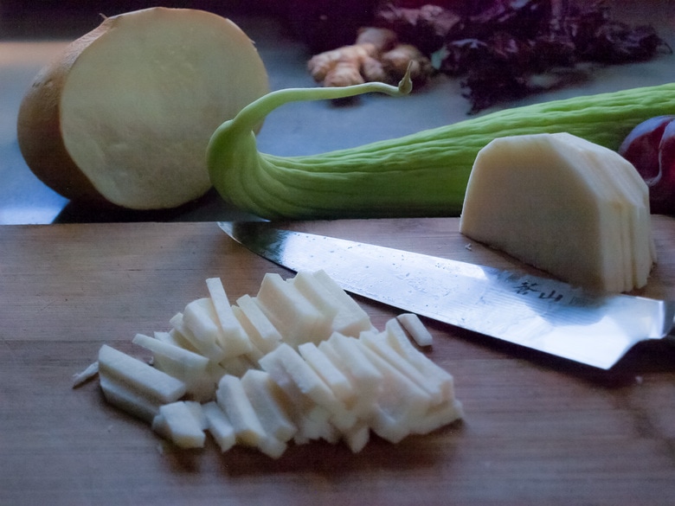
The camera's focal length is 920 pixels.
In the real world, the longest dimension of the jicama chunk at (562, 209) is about 0.086 m.
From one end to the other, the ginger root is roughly 0.079 m.
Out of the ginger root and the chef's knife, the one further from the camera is the ginger root.
